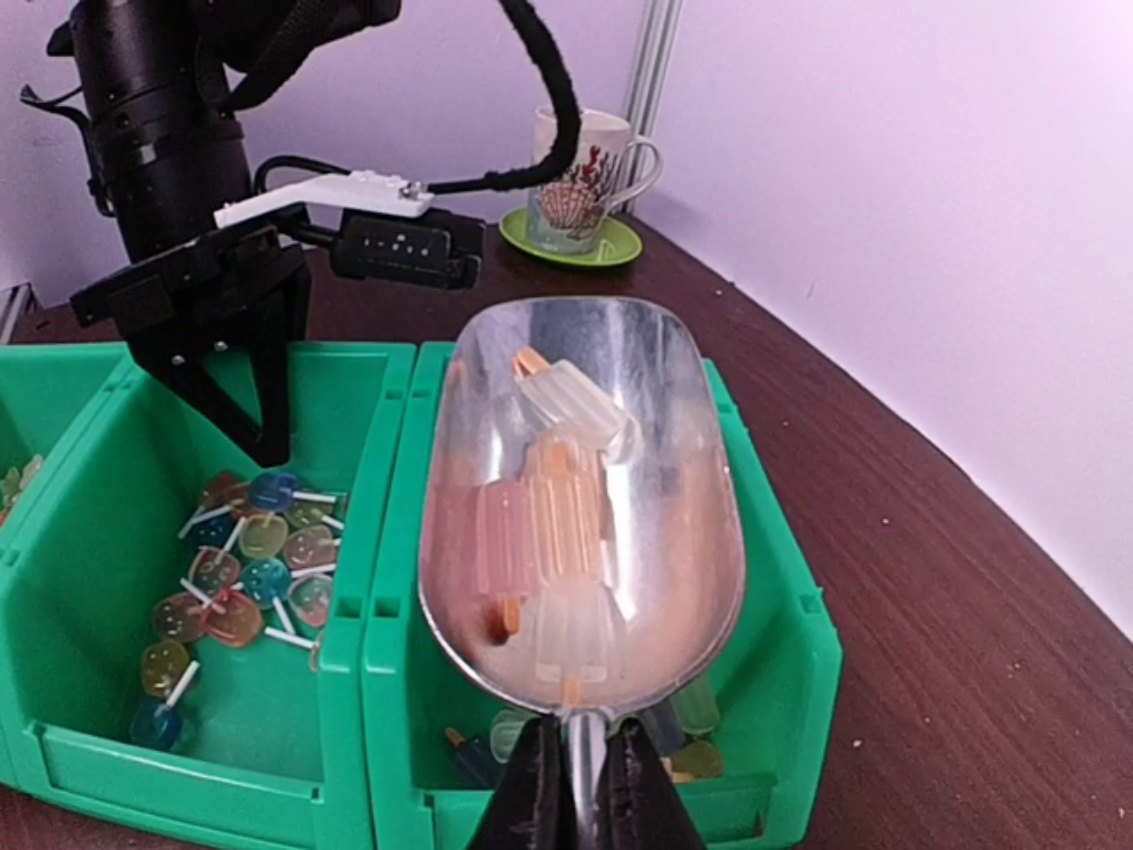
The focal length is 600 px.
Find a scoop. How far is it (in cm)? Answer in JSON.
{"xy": [624, 606], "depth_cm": 9.6}
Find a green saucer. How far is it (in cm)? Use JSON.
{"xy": [620, 247], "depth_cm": 62.8}
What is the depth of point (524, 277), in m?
0.56
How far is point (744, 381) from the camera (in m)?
0.49
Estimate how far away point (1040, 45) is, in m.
0.32
